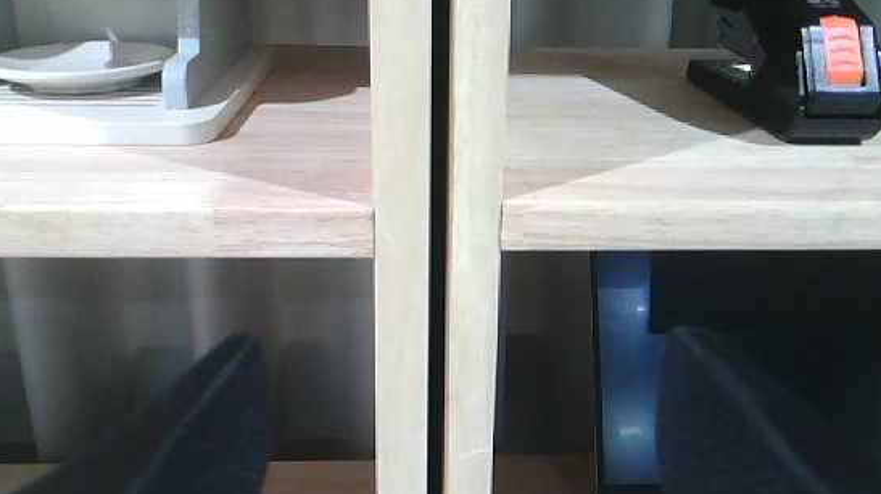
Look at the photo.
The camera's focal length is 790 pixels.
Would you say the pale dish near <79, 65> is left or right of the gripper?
left
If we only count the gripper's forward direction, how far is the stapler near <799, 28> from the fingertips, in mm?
232
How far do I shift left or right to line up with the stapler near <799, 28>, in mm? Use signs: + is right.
+145
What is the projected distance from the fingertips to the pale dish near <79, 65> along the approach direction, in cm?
26.4
